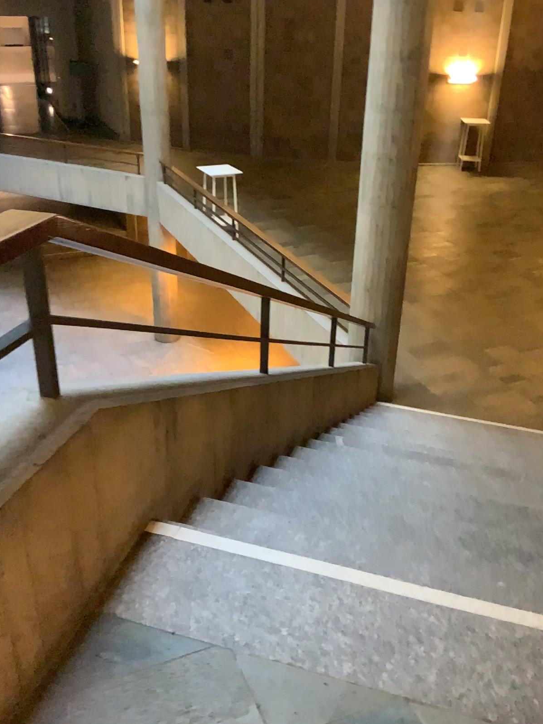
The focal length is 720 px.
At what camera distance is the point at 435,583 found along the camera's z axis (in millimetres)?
1959

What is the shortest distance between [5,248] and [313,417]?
2.85m

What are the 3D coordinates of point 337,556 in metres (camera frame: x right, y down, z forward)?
(0.19, 0.57, 2.12)

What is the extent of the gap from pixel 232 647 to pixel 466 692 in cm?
53

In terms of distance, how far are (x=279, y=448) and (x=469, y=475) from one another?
3.23 ft

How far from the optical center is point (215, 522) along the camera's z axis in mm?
2361

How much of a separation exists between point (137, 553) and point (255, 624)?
1.38 ft

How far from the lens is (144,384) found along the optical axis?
6.81 feet

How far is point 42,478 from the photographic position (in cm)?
151

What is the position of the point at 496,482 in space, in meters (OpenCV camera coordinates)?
(1.10, 0.59, 3.52)

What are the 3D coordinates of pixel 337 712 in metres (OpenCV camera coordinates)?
(0.14, 0.75, 1.57)

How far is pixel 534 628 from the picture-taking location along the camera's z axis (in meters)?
1.77

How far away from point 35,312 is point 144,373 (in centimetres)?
68

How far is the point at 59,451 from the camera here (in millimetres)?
1568

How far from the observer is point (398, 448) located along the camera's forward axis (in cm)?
415

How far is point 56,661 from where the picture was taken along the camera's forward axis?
1658mm

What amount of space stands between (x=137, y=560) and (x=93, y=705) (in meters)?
0.45

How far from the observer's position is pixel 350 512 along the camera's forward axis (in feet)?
8.67
